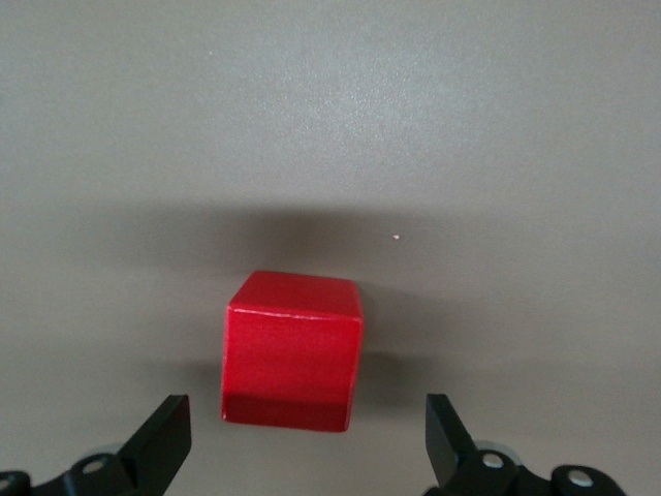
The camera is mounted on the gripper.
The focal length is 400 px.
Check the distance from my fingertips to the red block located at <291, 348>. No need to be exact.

About 3 cm.

